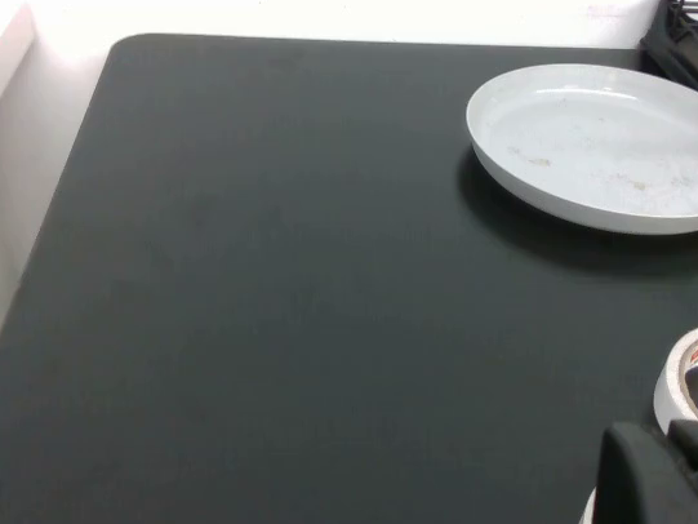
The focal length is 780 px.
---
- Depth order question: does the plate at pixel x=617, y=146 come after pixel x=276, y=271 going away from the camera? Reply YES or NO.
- YES
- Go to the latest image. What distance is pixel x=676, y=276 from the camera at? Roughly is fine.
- about 0.42 metres
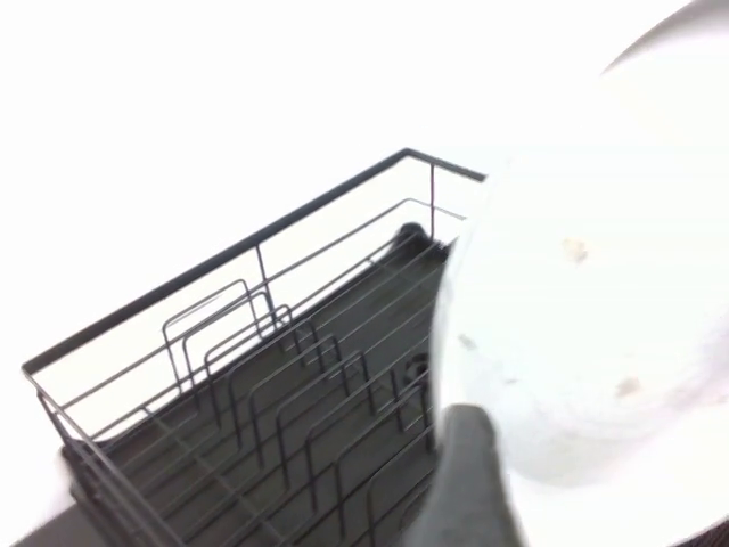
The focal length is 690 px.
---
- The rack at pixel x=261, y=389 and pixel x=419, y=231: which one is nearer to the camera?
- the rack at pixel x=261, y=389
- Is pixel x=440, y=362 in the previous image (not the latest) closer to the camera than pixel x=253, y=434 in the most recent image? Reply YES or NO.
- YES
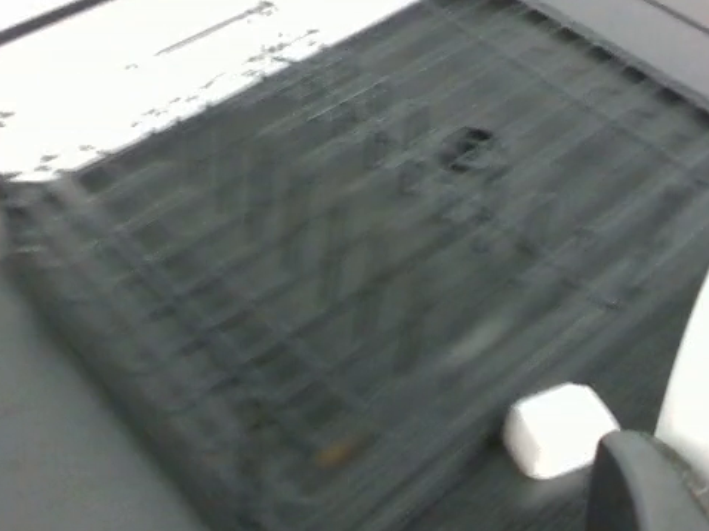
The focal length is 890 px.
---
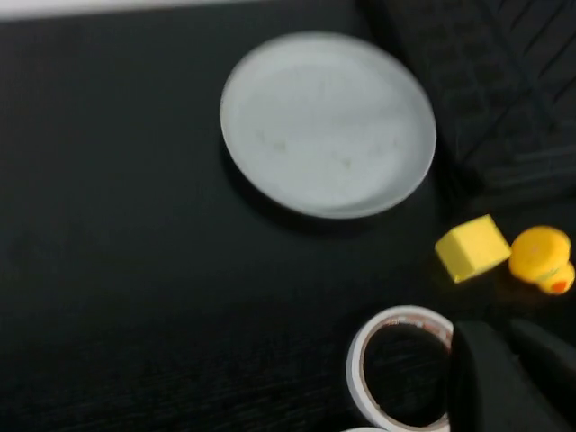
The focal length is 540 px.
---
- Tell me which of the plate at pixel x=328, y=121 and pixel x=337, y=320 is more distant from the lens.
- the plate at pixel x=328, y=121
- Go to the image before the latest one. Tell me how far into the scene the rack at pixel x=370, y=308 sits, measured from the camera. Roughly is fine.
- about 0.52 metres
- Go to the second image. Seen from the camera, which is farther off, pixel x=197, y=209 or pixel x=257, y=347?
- pixel x=257, y=347
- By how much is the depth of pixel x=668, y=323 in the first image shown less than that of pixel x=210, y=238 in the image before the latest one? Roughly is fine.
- 0.16 metres
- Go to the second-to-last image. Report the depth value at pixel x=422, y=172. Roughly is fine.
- about 0.61 metres
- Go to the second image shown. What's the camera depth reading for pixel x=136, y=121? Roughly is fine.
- about 0.51 metres
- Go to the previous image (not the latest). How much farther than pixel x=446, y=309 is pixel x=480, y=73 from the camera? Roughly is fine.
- about 0.17 metres
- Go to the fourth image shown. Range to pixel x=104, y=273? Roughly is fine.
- about 0.41 metres
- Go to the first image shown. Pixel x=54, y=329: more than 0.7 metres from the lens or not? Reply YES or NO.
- NO
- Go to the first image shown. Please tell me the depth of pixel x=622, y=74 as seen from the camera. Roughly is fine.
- about 0.58 metres
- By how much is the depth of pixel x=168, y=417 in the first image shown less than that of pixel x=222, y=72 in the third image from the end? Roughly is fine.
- 0.23 metres
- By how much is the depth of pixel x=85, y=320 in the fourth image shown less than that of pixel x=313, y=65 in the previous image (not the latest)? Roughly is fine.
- 0.29 metres
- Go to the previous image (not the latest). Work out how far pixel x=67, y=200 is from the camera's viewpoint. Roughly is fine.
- about 0.56 metres
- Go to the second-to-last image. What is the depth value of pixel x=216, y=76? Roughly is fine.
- about 0.63 metres
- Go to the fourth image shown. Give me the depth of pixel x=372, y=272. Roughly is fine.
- about 0.44 metres
